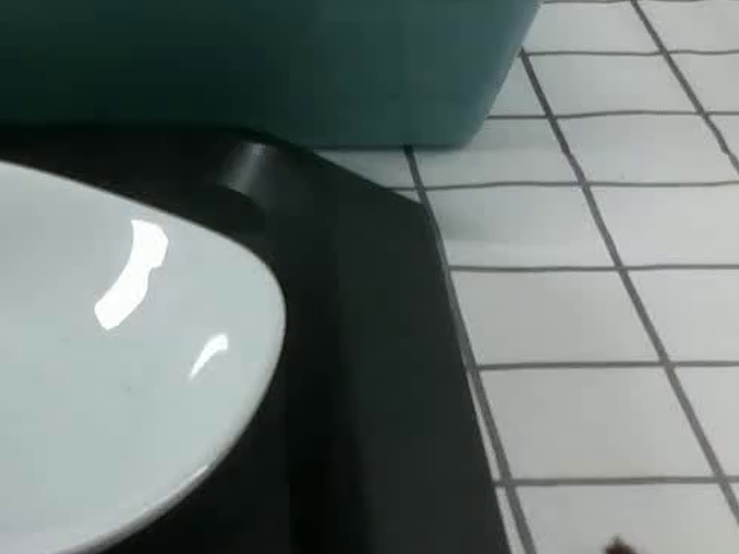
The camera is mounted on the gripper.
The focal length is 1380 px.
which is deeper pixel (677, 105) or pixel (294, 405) pixel (677, 105)
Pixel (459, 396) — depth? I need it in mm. 295
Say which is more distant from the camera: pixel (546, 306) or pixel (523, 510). pixel (546, 306)
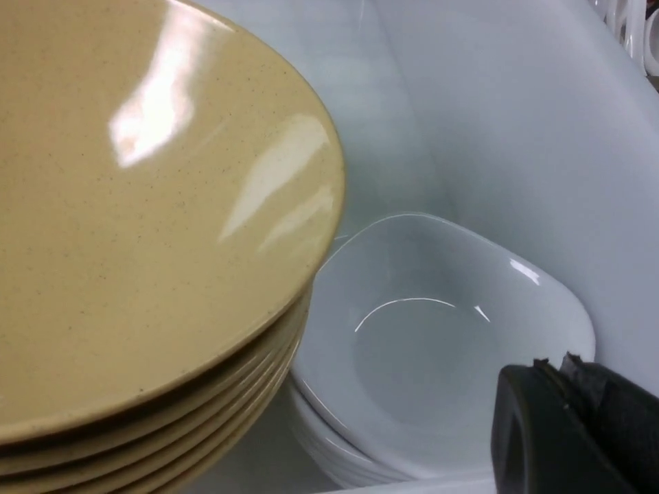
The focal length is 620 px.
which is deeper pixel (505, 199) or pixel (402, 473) pixel (505, 199)
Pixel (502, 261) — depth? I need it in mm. 315
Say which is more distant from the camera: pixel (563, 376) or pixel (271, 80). pixel (271, 80)
